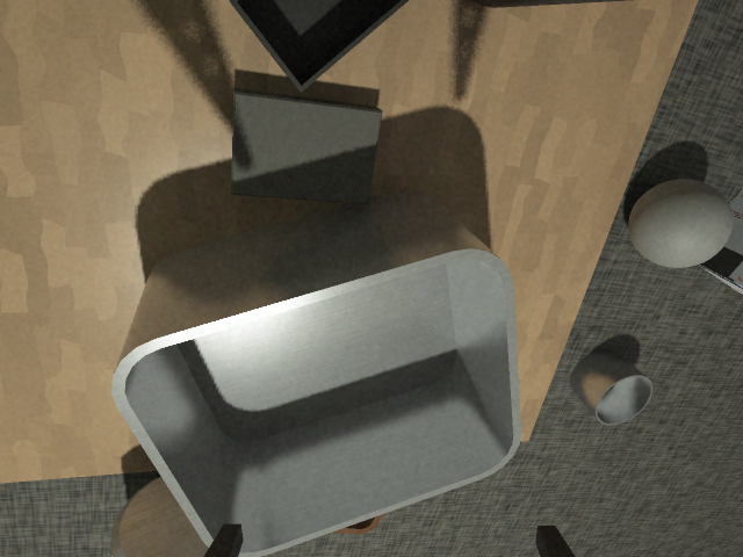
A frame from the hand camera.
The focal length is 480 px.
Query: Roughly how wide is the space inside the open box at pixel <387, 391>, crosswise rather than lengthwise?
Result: 11.0 cm
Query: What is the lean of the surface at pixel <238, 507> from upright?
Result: 0 degrees
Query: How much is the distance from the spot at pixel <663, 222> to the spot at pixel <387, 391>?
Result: 15.9 cm
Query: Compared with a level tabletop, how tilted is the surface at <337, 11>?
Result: 0 degrees
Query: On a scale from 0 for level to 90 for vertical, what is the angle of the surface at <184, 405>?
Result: 90 degrees
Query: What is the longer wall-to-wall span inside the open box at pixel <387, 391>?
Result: 13.1 cm
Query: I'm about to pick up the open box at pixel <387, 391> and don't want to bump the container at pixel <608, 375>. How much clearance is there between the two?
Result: 8.1 cm
